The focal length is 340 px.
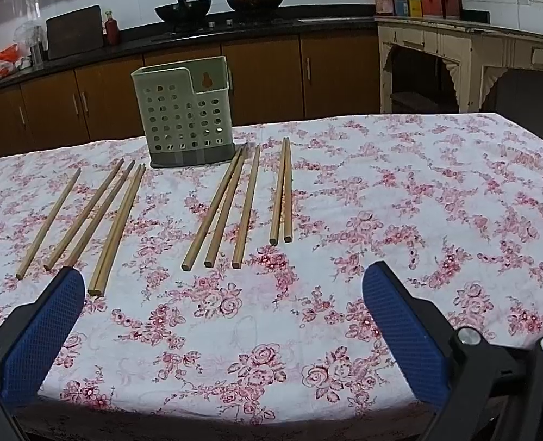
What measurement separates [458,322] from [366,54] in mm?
1587

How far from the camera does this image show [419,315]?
0.086 m

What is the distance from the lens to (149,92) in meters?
0.413

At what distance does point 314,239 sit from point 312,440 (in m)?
0.187

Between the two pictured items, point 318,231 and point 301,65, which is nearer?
point 318,231

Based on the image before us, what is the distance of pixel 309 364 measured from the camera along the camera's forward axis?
21.4cm

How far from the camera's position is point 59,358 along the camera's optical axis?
0.206m

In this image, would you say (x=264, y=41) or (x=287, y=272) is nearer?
(x=287, y=272)

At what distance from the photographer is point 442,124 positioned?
0.576 metres

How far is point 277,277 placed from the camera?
0.285 meters

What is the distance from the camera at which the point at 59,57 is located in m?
1.708

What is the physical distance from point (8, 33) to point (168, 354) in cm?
266.9

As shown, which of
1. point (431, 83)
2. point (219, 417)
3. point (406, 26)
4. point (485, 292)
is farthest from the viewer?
point (431, 83)

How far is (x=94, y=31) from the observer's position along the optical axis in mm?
1686

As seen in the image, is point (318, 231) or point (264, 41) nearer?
point (318, 231)

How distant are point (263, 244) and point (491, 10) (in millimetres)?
2038

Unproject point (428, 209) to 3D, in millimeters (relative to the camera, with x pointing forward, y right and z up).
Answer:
(351, 178, 7)

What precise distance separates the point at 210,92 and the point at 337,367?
370mm

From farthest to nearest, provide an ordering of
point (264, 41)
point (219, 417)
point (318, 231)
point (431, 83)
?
1. point (431, 83)
2. point (264, 41)
3. point (318, 231)
4. point (219, 417)

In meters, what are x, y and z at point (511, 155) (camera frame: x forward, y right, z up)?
(0.447, 0.405, 0.088)

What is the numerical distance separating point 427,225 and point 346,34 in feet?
4.723

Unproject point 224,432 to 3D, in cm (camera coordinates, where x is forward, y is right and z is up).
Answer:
(18.2, -2.4, -13.6)

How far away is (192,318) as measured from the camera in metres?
0.250
